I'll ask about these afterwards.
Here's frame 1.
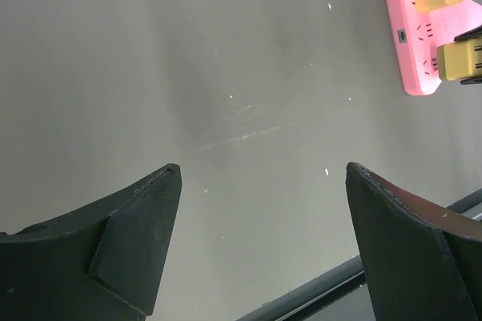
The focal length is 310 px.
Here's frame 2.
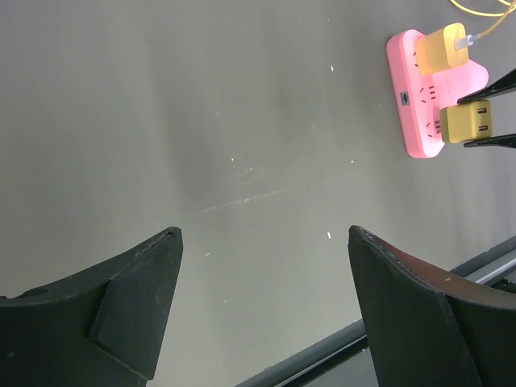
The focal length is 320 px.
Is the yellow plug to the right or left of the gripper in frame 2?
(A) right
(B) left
A
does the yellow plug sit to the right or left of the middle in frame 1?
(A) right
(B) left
A
